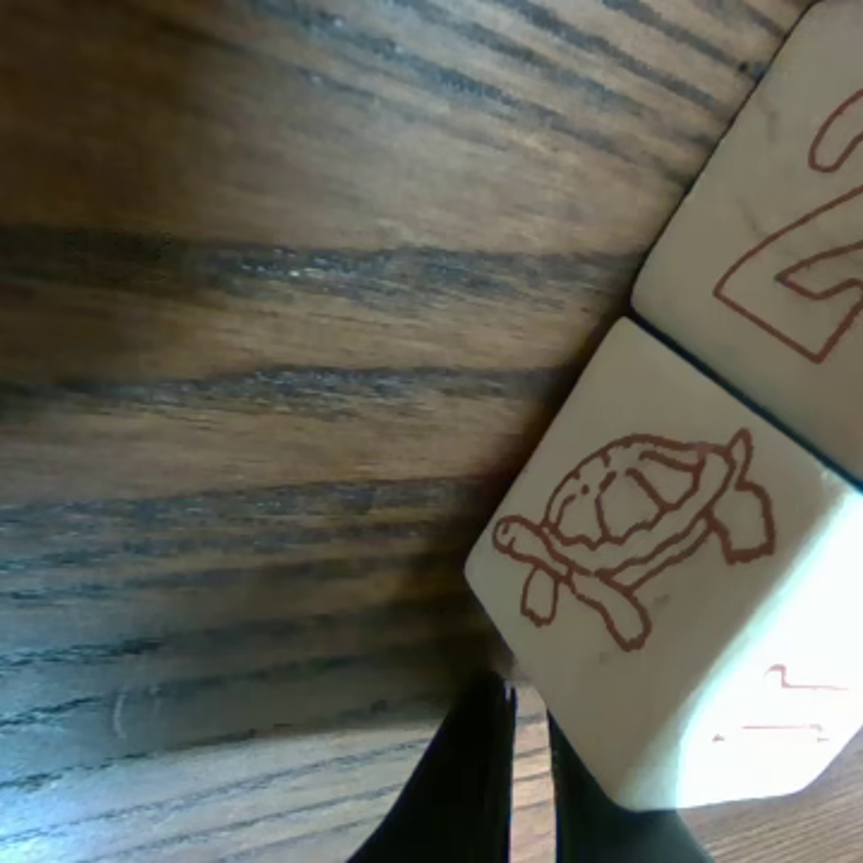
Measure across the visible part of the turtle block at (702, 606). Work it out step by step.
True size ≈ 3.1 cm
Opposite edges: (596, 776), (803, 447)
Size in pixels = √((803 − 596)² + (776 − 447)²) = 389 px
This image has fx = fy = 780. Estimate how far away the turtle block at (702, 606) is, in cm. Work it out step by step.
Depth = focal length × true size ÷ size in pixels = 780 × 3.1 ÷ 389 = 6.2 cm
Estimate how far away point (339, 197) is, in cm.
5.5
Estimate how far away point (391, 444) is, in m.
0.069
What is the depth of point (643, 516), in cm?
6.5
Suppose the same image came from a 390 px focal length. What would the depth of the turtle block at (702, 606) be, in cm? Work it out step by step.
Depth = focal length × true size ÷ size in pixels = 390 × 3.1 ÷ 389 = 3.1 cm
